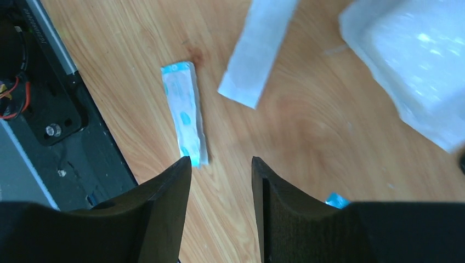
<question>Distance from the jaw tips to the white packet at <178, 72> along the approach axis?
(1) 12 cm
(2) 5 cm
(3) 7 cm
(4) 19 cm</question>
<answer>3</answer>
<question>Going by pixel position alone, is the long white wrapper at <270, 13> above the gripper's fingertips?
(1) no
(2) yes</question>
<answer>2</answer>
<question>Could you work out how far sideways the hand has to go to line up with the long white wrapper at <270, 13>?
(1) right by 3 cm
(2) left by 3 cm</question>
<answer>1</answer>
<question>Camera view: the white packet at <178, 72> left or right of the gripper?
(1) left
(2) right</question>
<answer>1</answer>
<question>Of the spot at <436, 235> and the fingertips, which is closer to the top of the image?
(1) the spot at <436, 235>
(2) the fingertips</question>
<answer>2</answer>
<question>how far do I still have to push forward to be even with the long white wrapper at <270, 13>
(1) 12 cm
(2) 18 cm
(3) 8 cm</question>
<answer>3</answer>
